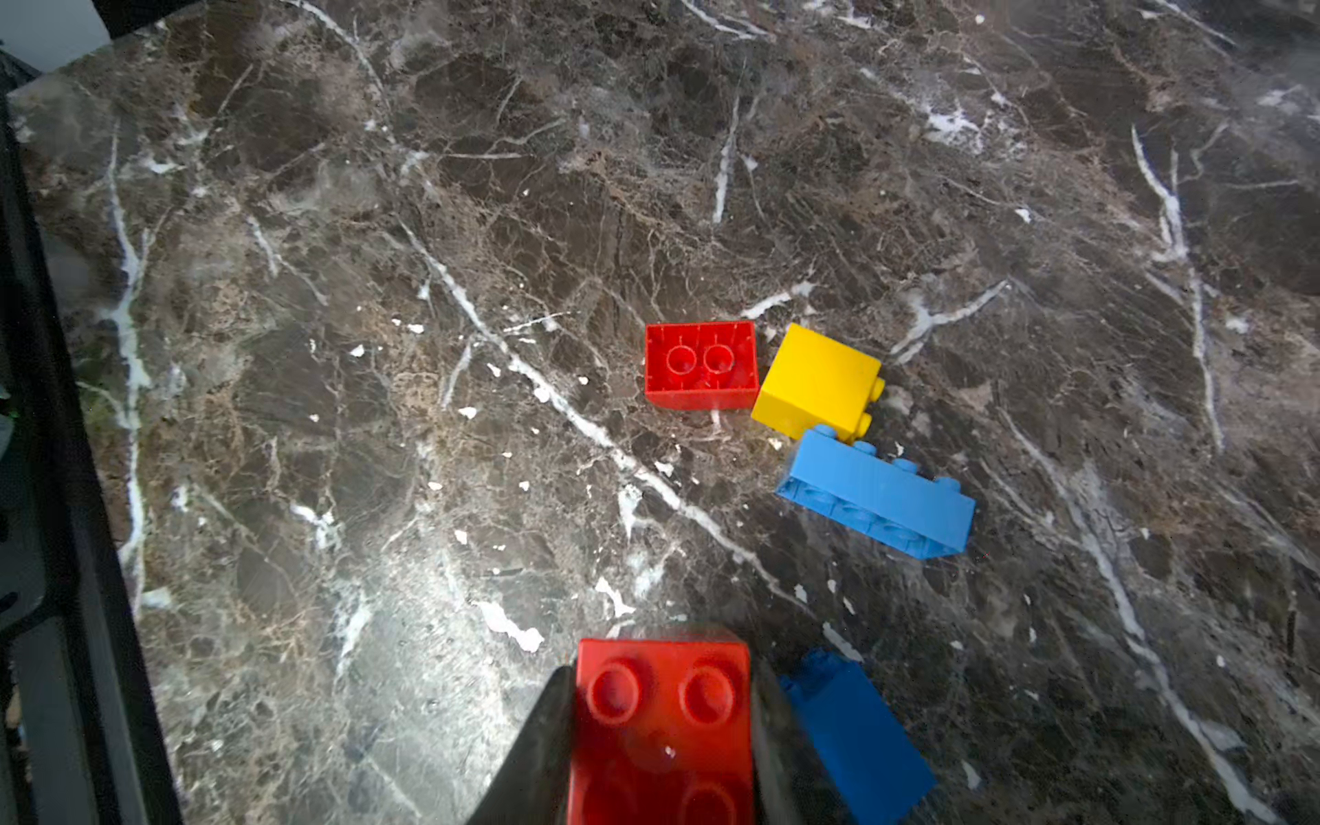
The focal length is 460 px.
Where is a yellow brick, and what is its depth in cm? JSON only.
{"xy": [822, 385], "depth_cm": 18.2}
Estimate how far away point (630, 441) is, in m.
0.213
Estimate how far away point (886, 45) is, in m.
0.278
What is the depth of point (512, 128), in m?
0.275
